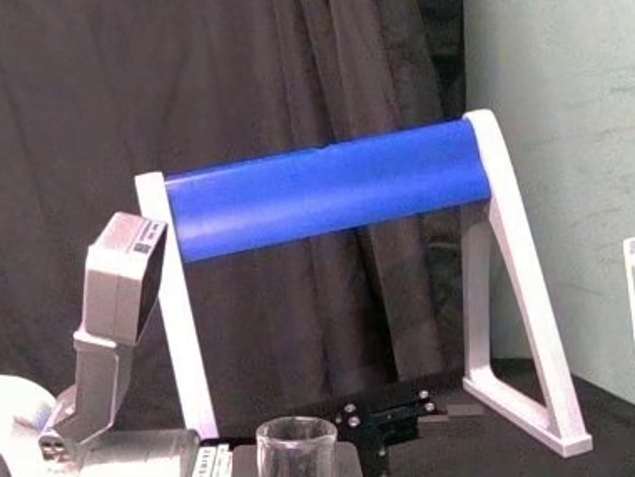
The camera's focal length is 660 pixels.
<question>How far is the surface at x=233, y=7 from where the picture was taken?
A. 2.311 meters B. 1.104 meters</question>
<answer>B</answer>
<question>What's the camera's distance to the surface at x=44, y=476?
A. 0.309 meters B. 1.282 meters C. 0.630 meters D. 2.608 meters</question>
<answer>A</answer>
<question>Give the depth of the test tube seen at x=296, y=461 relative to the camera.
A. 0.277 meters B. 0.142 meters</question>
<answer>B</answer>
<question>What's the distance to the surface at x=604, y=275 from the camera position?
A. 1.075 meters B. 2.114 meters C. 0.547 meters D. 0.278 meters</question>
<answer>A</answer>
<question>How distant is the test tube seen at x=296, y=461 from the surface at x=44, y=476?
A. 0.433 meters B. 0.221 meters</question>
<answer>B</answer>
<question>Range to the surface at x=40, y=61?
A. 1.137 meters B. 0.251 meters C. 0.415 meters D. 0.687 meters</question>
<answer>A</answer>
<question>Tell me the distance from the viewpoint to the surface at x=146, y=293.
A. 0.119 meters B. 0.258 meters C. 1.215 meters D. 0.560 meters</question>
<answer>B</answer>
